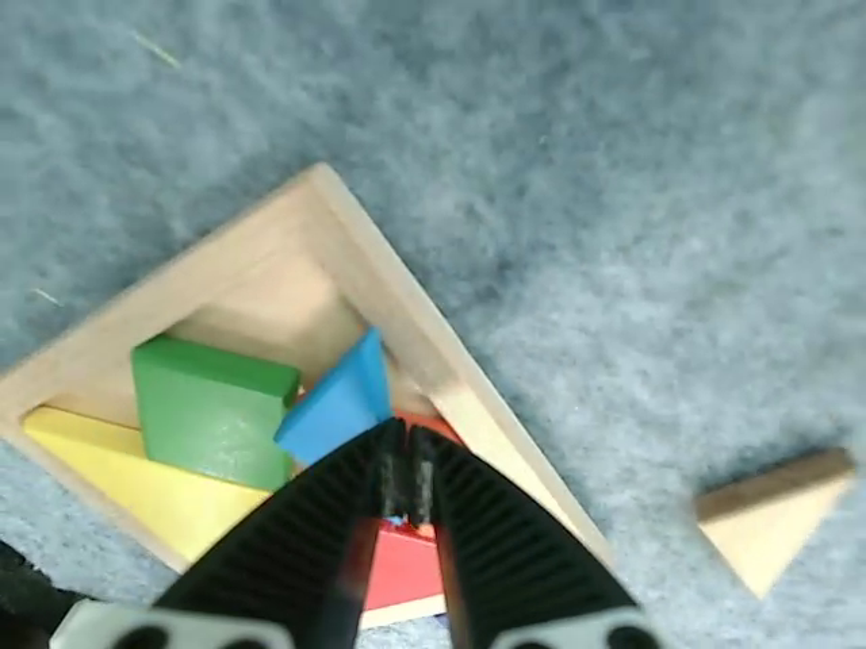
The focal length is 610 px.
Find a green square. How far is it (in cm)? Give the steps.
Location: (211, 404)
Endpoints: (136, 393), (277, 428)
Apparent size = √((277 − 136)² + (428 − 393)²) = 145 px
Physical size ≈ 3.3 cm
Depth = focal length × physical size / apparent size = 610 × 3.3 / 145 = 13.9 cm
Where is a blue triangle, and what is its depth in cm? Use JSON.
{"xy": [347, 402], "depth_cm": 12.3}
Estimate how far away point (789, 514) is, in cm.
13.1
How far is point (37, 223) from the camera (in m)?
0.13
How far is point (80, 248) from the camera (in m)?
0.13
